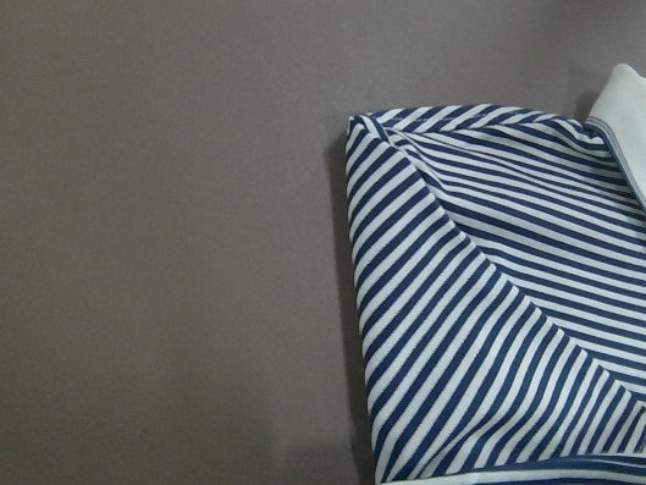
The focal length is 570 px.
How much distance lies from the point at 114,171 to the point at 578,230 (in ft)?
0.614

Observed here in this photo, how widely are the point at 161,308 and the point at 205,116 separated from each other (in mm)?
73

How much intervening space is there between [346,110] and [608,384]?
0.490 ft

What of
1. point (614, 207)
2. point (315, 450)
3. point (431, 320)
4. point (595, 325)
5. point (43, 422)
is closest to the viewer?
point (43, 422)

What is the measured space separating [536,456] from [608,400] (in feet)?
0.149

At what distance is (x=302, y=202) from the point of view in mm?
207

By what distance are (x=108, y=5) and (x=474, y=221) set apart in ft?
0.523

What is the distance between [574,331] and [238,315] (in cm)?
13.5

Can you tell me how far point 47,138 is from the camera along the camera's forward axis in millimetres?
182

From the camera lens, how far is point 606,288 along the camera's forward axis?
0.792ft

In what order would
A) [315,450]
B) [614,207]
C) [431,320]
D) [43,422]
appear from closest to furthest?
[43,422]
[315,450]
[431,320]
[614,207]

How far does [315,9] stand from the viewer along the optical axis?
0.797 feet

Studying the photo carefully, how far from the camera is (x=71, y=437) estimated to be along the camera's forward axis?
153 millimetres

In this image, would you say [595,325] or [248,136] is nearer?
[248,136]

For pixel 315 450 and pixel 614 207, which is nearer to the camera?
pixel 315 450

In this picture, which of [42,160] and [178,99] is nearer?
[42,160]

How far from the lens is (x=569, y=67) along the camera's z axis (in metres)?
0.290

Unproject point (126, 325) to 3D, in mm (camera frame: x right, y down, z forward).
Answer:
(-59, 25, 169)

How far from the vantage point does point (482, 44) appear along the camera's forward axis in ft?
0.894

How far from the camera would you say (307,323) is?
0.624 feet

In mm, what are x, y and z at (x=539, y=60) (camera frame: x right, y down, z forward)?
(106, -89, 284)

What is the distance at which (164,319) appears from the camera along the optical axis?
17.3 centimetres

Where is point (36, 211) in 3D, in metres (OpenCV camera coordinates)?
(-0.088, -0.009, 0.172)
